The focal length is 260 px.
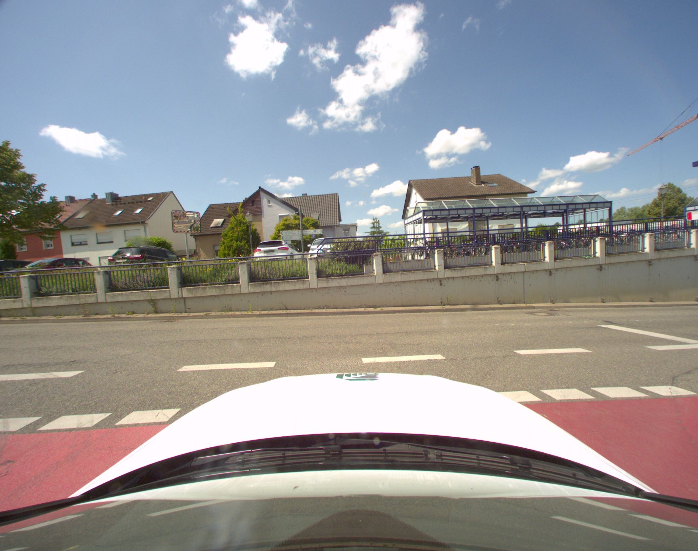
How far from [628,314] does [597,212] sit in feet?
29.4

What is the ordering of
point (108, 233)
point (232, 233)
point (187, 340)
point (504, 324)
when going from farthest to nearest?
point (108, 233) > point (232, 233) > point (504, 324) > point (187, 340)

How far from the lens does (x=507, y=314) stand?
9.53 meters

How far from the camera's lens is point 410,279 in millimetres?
10494

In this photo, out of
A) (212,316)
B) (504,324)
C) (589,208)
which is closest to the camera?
(504,324)

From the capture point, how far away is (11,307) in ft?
30.8

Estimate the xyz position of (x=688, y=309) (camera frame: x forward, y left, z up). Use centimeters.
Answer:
(1079, -1383, -144)

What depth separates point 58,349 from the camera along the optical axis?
5705mm

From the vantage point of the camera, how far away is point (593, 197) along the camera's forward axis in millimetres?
15386

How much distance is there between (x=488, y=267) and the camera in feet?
35.8

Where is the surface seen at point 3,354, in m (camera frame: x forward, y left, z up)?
(5.22, 7.00, -1.59)

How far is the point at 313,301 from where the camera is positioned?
1017 centimetres

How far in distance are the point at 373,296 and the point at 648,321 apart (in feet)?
28.4

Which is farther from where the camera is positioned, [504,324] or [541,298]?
[541,298]

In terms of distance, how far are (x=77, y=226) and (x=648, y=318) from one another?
49864 millimetres

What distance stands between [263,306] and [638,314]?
13.8 meters

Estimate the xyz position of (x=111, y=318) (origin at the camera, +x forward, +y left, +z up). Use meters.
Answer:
(9.17, 8.52, -1.56)

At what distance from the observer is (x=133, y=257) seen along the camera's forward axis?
1251 centimetres

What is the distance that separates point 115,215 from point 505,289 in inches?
1704

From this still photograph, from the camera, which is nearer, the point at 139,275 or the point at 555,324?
the point at 555,324

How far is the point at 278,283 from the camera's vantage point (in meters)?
9.92

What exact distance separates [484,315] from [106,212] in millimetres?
45022

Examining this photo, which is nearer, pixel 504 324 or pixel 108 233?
pixel 504 324
